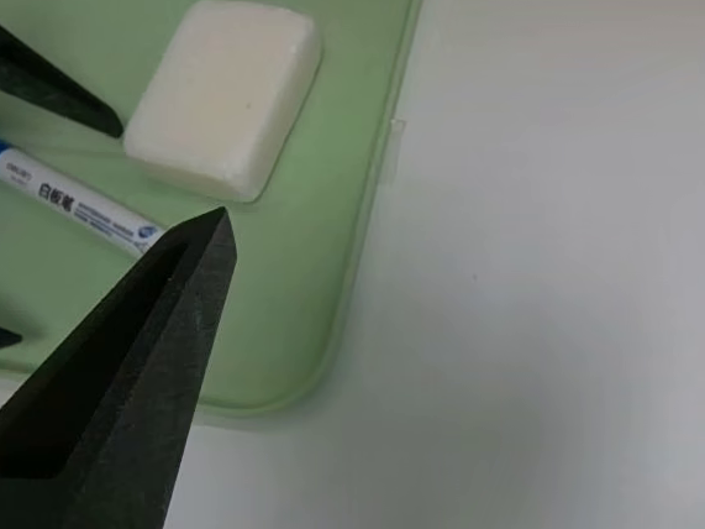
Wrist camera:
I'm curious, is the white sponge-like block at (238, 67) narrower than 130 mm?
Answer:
yes
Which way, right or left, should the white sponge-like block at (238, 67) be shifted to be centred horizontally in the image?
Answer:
right
